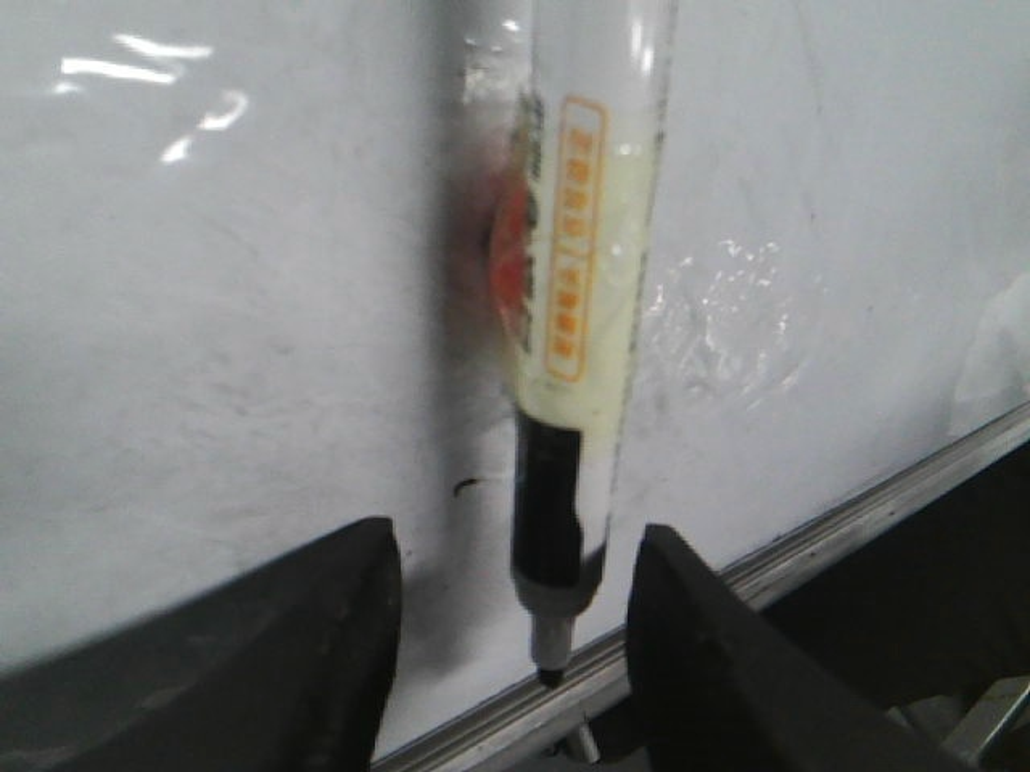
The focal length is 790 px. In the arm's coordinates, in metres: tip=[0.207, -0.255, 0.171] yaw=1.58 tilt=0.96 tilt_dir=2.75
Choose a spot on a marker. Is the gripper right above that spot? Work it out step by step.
Marker: at (588, 242)
Going straight down, the gripper lands at: (513, 579)
Error right in the picture ≈ -0.018 m (measured in the arm's xy plane; from this camera angle, the point appears right of the landing spot)
Error up in the picture ≈ 0.026 m
Picture right, in the arm's axes = (cos(yaw), sin(yaw)) = (cos(1.58), sin(1.58)) = (-0.009, 1.000)
Picture up, in the arm's axes = (-sin(yaw), cos(yaw)) = (-1.000, -0.009)
Move = error right × picture right + error up × picture up = -0.018 × (-0.009, 1.000) + 0.026 × (-1.000, -0.009) = (-0.026, -0.018) m
New position = tip + move = (0.207, -0.255) + (-0.026, -0.018) = (0.181, -0.273) m
Length of the move = √((-0.026)² + (-0.018)²) = 0.032 m
Lined up (within 0.02 m)? 0.032 ≥ 0.02, so no
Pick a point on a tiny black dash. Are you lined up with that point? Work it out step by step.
Tiny black dash: at (467, 483)
Going straight down, the gripper lands at: (513, 579)
Error right in the picture ≈ 0.000 m
Error up in the picture ≈ 0.019 m
Picture right, in the arm's axes = (cos(yaw), sin(yaw)) = (cos(1.58), sin(1.58)) = (-0.009, 1.000)
Picture up, in the arm's axes = (-sin(yaw), cos(yaw)) = (-1.000, -0.009)
Move = error right × picture right + error up × picture up = 0.000 × (-0.009, 1.000) + 0.019 × (-1.000, -0.009) = (-0.019, 0.000) m
New position = tip + move = (0.207, -0.255) + (-0.019, 0.000) = (0.188, -0.255) m
Length of the move = √((-0.019)² + 0.000²) = 0.019 m
Lined up (within 0.02 m)? 0.019 < 0.02, so yes
